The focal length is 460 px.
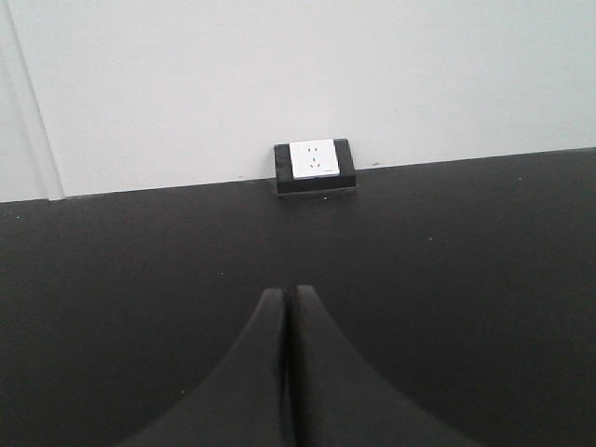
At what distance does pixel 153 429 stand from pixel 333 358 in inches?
1.31

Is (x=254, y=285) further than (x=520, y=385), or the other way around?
(x=254, y=285)

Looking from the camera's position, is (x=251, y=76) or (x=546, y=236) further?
(x=251, y=76)

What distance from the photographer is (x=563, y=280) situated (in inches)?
20.78

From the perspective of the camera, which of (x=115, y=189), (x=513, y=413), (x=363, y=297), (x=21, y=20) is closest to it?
(x=513, y=413)

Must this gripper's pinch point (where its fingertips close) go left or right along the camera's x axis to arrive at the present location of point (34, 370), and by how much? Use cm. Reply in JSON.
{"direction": "left", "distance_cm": 25.5}

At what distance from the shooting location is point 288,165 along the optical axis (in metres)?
0.854

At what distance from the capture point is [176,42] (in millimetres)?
815

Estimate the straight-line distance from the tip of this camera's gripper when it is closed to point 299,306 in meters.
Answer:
0.018

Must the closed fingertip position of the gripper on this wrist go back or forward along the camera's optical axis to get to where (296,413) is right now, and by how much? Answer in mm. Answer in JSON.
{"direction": "back", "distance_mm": 26}

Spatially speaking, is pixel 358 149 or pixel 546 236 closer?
pixel 546 236

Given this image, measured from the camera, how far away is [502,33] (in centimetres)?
83.4

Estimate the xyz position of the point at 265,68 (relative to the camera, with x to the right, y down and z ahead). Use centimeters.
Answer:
(-3.9, -24.6, 84.1)

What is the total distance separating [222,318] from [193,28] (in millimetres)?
533

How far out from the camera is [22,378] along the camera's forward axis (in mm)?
455

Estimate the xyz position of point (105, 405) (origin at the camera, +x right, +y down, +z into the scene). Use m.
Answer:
(-0.164, 0.185, 0.416)

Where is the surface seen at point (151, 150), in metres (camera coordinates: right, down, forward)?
(-0.265, -0.101, 0.894)

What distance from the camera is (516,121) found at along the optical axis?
90.5cm

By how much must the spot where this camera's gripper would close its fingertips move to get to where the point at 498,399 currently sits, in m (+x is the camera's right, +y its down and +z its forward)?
(0.178, 0.136, 0.265)

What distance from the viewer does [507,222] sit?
67.2cm

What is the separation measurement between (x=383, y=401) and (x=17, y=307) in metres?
0.624

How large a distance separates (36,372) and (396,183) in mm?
624

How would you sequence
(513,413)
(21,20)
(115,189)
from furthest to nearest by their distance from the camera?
(115,189) > (21,20) > (513,413)

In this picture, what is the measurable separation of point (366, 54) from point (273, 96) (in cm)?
18.7

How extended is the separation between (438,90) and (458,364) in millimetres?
591

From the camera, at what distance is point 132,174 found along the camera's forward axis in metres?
0.912

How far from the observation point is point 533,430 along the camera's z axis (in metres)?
0.356
